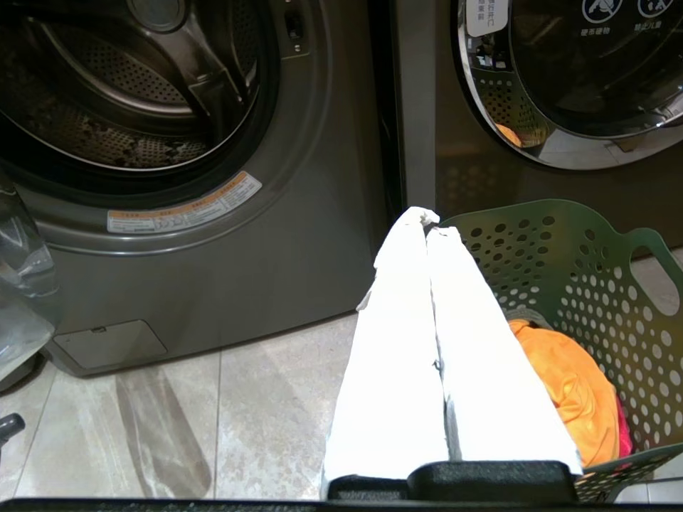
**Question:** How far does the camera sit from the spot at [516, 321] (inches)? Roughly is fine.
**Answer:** 28 in

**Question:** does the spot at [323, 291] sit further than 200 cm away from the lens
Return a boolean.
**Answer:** false

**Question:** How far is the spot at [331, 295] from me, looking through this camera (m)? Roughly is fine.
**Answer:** 0.90 m

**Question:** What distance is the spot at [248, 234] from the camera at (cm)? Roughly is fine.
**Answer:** 75 cm

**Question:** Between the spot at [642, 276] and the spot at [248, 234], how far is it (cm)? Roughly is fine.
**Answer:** 79 cm

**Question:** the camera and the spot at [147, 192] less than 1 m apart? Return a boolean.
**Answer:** true

